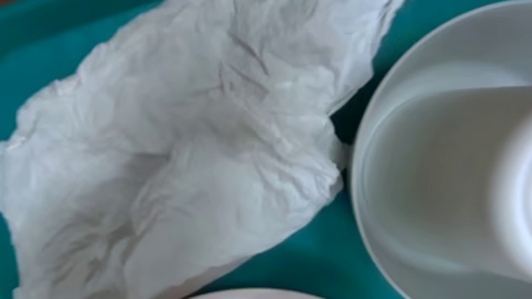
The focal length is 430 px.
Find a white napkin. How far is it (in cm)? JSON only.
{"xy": [163, 167], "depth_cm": 16.5}
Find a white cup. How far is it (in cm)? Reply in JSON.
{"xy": [497, 159], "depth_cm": 11.4}
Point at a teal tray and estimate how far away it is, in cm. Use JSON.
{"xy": [21, 47], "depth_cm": 20.0}
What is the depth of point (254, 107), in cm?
15.6
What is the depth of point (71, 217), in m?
0.169
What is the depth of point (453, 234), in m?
0.137
